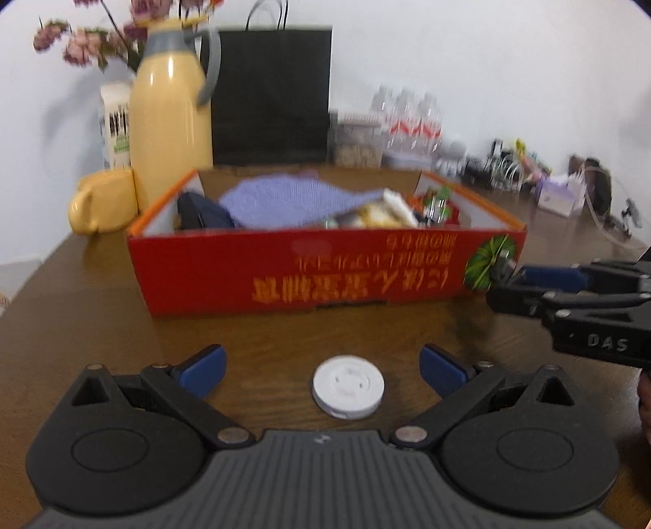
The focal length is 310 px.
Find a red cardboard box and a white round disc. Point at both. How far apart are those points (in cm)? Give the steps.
Red cardboard box: pixel (325, 276), depth ≈ 21.6 cm
White round disc: pixel (348, 385), depth ≈ 16.3 cm
Gap in the image plane ≈ 6.2 cm
Depth gap = 21.6 - 16.3 = 5.3 cm
Distance = √(gap in the image plane² + depth gap²) = √(6.2² + 5.3²) = 8.2 cm
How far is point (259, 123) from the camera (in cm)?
52.7
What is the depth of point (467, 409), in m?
0.068
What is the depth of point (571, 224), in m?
0.537
